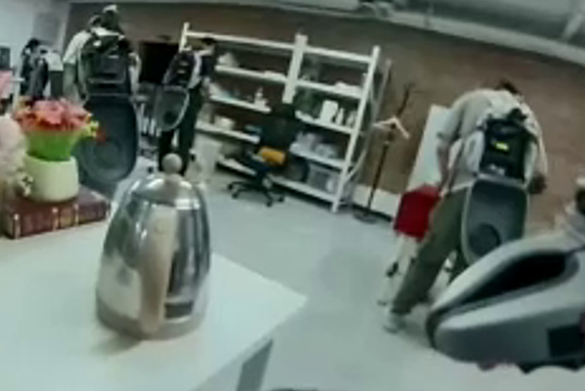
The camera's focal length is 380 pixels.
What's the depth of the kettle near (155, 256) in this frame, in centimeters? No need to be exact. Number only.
42
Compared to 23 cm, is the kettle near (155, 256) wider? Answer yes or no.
No
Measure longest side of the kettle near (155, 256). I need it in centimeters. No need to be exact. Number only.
21
